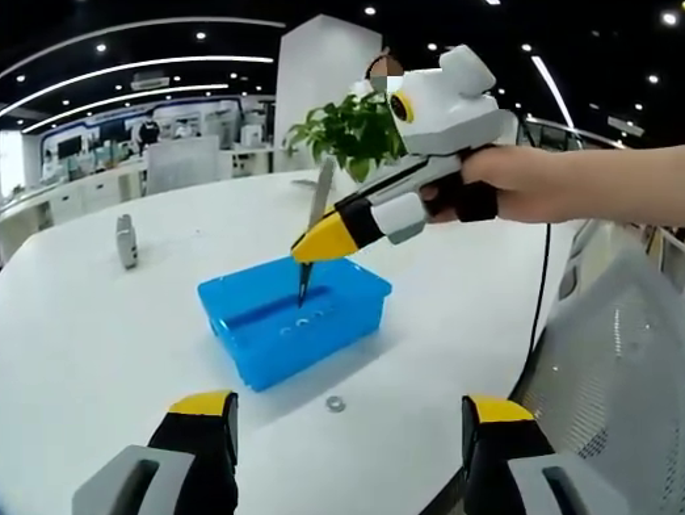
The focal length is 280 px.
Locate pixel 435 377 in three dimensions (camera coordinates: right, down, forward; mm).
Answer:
(86, 112, 232)

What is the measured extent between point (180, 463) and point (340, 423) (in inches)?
6.40

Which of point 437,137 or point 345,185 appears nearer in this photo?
point 437,137

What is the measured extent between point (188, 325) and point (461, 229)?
1.961 feet

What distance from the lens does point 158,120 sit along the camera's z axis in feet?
11.598

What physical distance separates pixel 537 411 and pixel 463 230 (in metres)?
0.498

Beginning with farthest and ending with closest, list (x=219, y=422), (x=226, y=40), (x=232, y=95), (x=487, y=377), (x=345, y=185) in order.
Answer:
(x=232, y=95), (x=226, y=40), (x=345, y=185), (x=487, y=377), (x=219, y=422)

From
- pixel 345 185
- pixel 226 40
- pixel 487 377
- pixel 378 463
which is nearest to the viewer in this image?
pixel 378 463

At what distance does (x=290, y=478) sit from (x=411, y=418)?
107mm

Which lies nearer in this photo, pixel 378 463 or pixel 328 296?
pixel 378 463

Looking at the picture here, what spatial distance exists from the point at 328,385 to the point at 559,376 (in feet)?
0.799

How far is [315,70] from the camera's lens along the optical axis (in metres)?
2.299

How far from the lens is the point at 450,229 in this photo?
2.031 ft

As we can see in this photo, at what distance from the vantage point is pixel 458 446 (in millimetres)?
164

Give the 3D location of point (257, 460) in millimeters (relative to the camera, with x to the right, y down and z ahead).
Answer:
(-62, 143, 151)

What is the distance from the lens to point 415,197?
0.536ft

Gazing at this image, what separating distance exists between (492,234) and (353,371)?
0.540m

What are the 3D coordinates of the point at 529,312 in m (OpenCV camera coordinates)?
(0.266, 0.077, 0.325)

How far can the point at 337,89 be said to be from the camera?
2.494 metres

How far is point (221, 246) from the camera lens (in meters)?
0.469

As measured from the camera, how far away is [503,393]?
8.13 inches

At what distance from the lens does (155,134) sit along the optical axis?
3.497 metres
